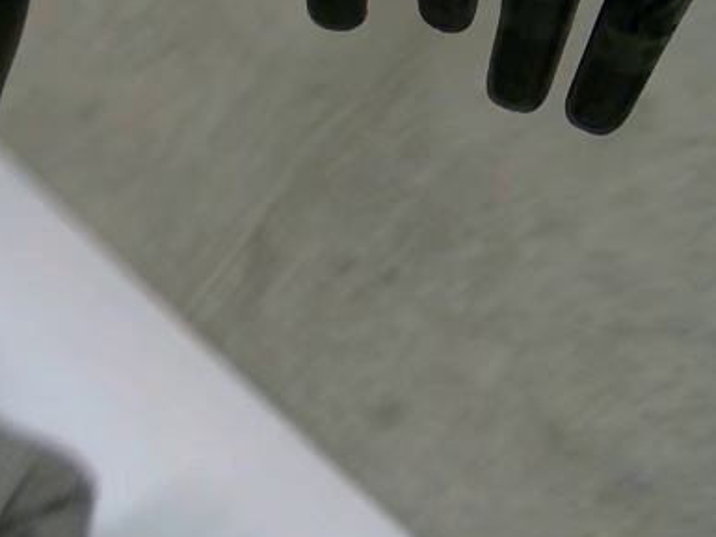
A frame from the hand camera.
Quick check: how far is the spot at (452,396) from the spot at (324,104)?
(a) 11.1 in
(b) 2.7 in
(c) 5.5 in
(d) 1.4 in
(a) 11.1 in
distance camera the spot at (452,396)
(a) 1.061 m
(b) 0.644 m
(b) 0.644 m
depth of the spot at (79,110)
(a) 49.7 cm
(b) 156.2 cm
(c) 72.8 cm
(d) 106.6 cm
(c) 72.8 cm
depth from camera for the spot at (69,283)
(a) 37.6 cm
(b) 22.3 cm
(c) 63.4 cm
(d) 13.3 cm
(c) 63.4 cm
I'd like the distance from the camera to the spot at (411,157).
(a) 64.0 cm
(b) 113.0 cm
(a) 64.0 cm
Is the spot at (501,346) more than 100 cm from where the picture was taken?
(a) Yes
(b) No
(b) No
